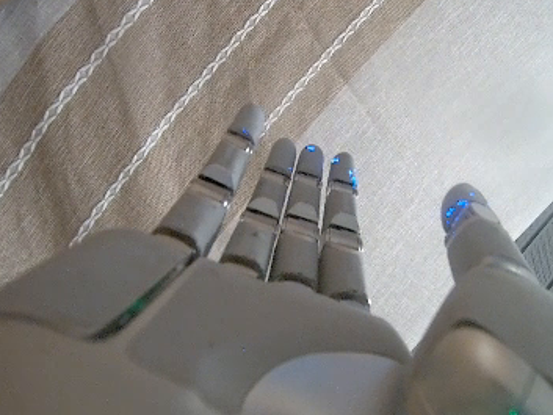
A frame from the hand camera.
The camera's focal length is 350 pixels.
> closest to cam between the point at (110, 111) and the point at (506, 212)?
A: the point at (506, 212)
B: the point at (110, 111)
B: the point at (110, 111)
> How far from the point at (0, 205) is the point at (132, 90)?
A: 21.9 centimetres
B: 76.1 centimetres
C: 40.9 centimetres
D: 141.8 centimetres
A: 21.9 centimetres
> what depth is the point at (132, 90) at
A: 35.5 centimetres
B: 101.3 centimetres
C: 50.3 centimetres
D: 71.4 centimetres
C: 50.3 centimetres
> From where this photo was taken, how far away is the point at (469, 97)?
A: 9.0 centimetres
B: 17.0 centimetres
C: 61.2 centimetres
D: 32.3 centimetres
C: 61.2 centimetres
